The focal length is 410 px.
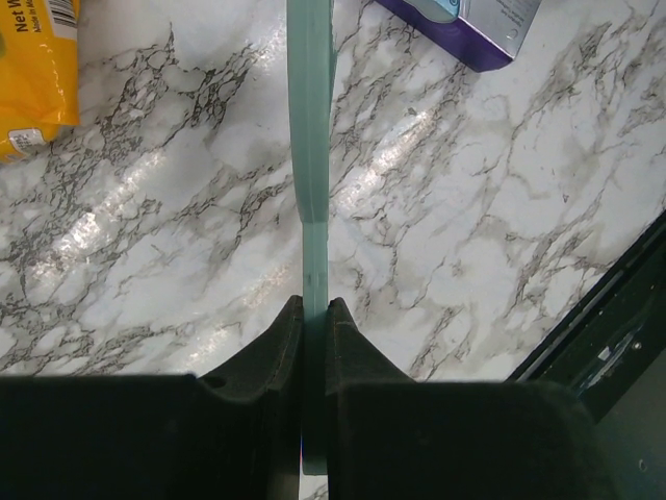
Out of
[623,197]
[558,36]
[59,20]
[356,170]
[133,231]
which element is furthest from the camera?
[623,197]

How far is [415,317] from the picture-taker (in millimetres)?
361

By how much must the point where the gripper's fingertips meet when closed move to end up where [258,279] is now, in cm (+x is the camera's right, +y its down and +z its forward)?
(-5.1, 0.0, 15.7)

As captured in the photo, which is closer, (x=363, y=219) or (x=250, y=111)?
(x=250, y=111)

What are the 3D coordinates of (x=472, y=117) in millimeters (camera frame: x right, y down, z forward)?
(112, -113, 332)

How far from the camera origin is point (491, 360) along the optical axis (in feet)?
1.328

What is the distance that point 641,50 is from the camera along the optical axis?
372 millimetres

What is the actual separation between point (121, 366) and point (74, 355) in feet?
0.100

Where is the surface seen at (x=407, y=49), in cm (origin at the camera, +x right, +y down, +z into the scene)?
(5.3, -15.2, 30.1)

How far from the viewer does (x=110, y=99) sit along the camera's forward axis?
248 mm

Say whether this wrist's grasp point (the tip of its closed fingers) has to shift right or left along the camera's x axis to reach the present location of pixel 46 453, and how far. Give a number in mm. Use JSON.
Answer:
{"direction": "left", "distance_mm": 16}

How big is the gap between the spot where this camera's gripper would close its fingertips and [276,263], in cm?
16.3

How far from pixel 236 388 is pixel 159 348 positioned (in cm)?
25.4

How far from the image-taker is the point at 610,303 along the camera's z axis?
44.5 centimetres

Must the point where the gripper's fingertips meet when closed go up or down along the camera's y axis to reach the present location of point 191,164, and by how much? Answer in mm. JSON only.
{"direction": "up", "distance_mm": 79}

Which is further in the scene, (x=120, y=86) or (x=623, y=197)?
(x=623, y=197)

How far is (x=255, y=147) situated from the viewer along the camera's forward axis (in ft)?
0.926

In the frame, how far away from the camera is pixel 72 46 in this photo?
0.620 ft

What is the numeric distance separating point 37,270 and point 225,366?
0.789ft

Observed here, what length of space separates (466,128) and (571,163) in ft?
0.404

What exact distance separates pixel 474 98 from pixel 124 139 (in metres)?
0.262

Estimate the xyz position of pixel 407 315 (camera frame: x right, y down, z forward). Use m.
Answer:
(0.063, 0.053, 0.358)

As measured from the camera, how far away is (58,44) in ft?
0.604

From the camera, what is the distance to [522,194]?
368 millimetres

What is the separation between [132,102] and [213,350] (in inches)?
7.06

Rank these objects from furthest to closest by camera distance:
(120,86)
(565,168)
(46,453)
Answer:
1. (565,168)
2. (120,86)
3. (46,453)

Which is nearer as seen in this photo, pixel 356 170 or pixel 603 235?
pixel 356 170
